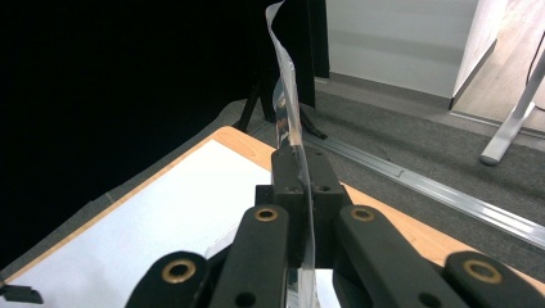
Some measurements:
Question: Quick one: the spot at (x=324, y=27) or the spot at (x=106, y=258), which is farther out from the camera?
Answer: spot at (x=324, y=27)

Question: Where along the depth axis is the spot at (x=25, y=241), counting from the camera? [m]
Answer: 1.06

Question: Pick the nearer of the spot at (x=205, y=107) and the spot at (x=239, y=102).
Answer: spot at (x=205, y=107)

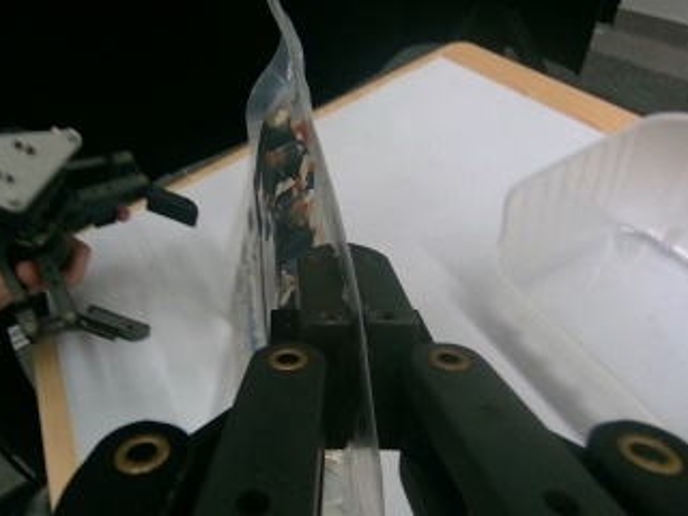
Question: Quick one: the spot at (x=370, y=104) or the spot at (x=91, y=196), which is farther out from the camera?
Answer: spot at (x=370, y=104)

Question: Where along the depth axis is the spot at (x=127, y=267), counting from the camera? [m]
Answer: 0.42

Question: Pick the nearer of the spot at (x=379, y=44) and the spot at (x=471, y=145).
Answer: spot at (x=471, y=145)

